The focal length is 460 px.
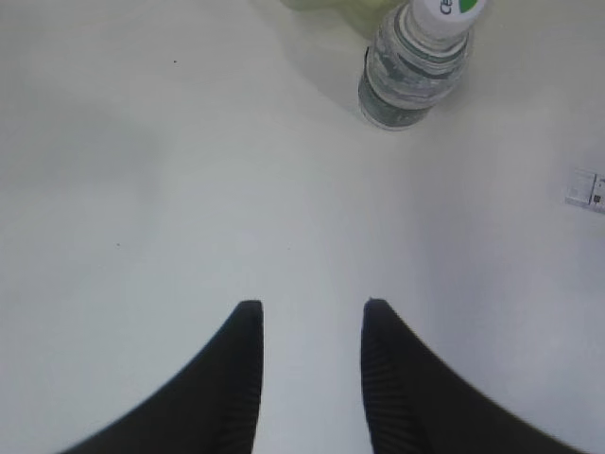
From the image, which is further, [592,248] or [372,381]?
[592,248]

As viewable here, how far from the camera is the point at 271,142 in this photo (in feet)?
1.290

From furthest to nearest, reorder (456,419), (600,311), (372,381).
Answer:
(600,311)
(372,381)
(456,419)

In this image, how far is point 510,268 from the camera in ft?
1.248

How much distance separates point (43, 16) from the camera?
40.7cm

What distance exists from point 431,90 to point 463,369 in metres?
0.230

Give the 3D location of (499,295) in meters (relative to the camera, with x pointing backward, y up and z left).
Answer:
(-0.380, -0.068, -0.160)

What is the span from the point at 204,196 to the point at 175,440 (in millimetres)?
341

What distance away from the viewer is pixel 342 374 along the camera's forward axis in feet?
1.264

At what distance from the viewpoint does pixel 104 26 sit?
0.404 m

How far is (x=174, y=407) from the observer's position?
73mm

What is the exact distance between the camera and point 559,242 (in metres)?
0.379

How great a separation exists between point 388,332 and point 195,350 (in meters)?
0.327

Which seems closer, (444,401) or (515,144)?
(444,401)

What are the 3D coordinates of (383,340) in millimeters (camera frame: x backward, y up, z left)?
(-95, -26, -16)

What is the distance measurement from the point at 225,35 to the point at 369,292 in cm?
24.9

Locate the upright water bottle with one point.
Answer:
[416, 58]

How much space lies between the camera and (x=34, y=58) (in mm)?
406
